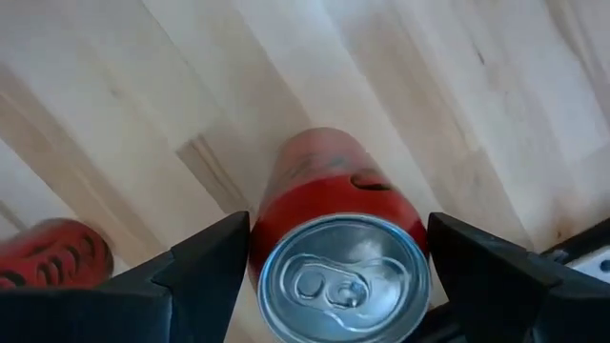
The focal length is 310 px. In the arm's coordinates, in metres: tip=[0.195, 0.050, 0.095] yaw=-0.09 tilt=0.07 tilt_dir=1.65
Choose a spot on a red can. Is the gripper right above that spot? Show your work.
Red can: pixel (339, 214)
Where the gripper would land: (339, 225)
Gap right in the image ~ -0.001 m
Gap up in the image ~ 0.012 m
Image right, in the arm's axes = (cos(yaw), sin(yaw)) = (cos(-0.09), sin(-0.09)) = (0.996, -0.090)
Image up, in the arm's axes = (-sin(yaw), cos(yaw)) = (0.090, 0.996)
Move = gap right * image right + gap up * image up = -0.001 * (0.996, -0.090) + 0.012 * (0.090, 0.996) = (0.000, 0.012) m
Target = tip + move = (0.195, 0.050) + (0.000, 0.012) = (0.195, 0.062) m
Distance to move = sqrt(0.000**2 + 0.012**2) = 0.012 m
Lined up (within 0.02 m)? 0.012 < 0.02, so yes
